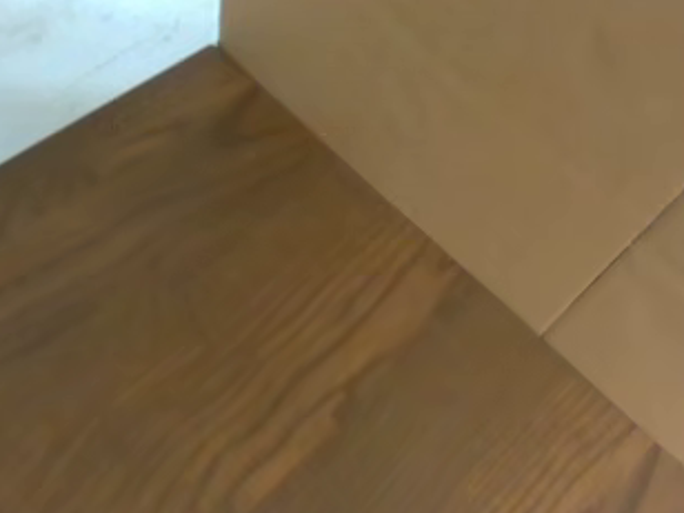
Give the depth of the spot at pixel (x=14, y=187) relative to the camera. 0.601 m
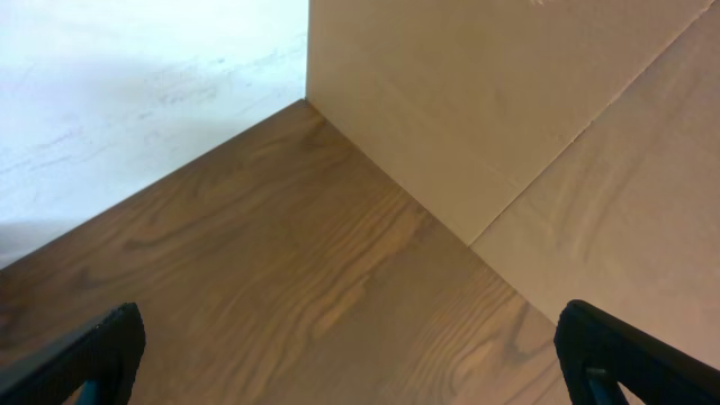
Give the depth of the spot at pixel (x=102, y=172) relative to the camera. 0.503 m
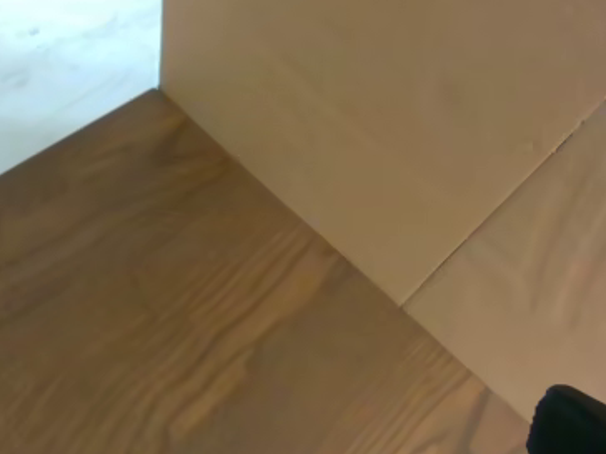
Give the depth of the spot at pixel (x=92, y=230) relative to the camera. 0.577 m
